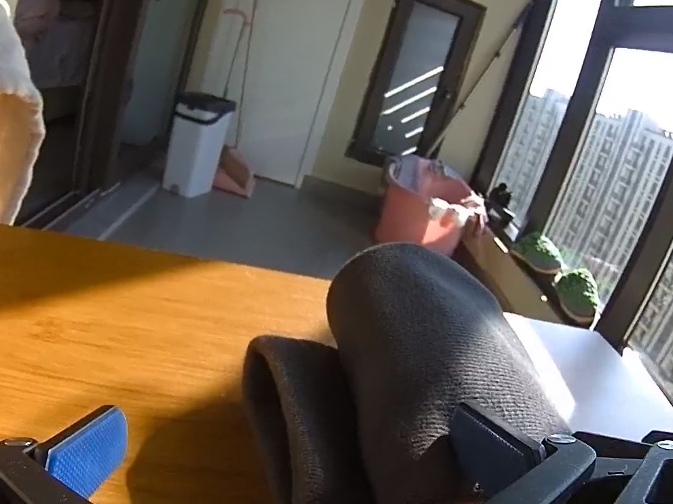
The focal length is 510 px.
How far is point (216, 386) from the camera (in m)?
0.237
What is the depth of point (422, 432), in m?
0.145
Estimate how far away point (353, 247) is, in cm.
201.9
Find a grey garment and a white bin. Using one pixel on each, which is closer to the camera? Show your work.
Grey garment: pixel (426, 340), depth ≈ 17.3 cm
White bin: pixel (203, 117), depth ≈ 184.2 cm
Comparison: 17.3 < 184.2
Closer to the camera: grey garment
